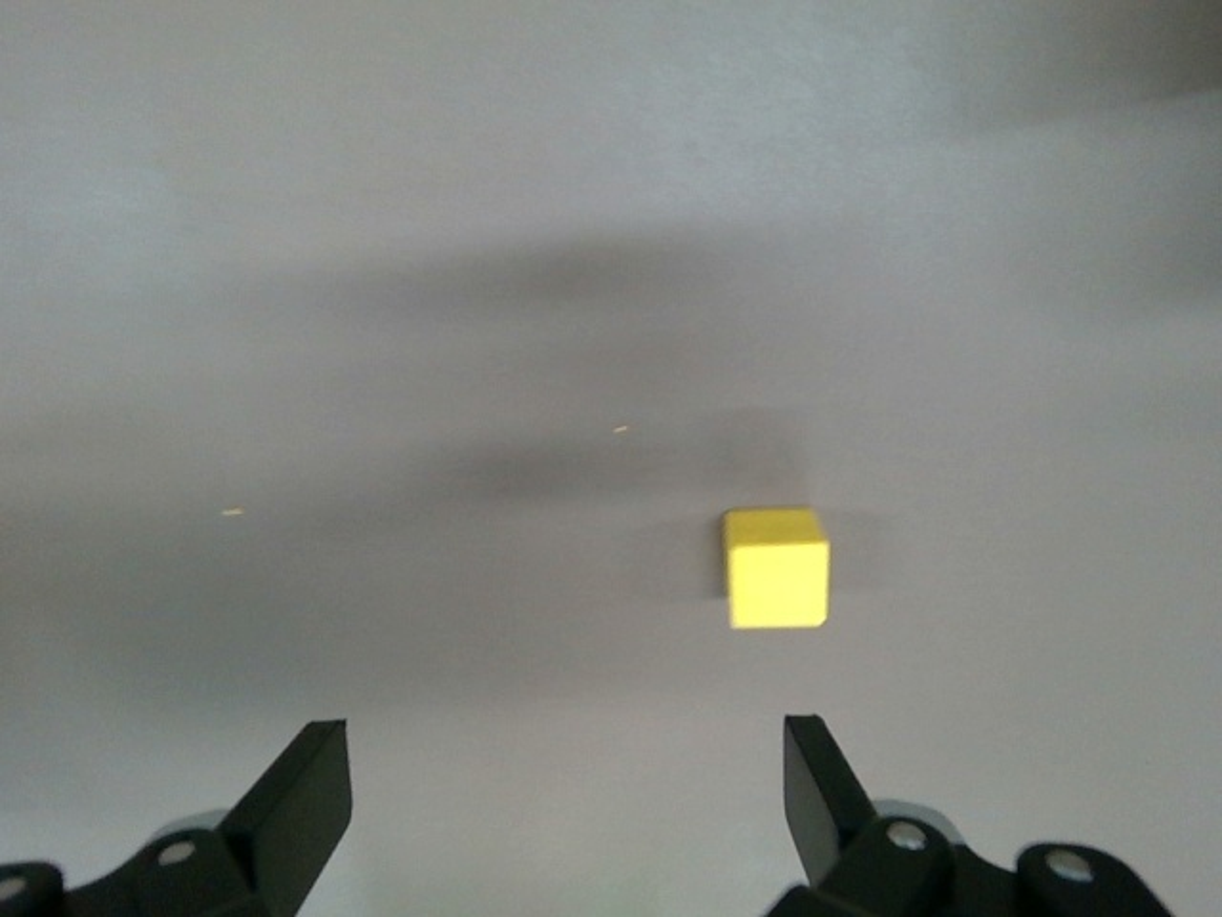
How much is the width of the yellow block (mm)?
Answer: 53 mm
At what distance from the camera does the yellow block appear (mm)?
Answer: 389 mm
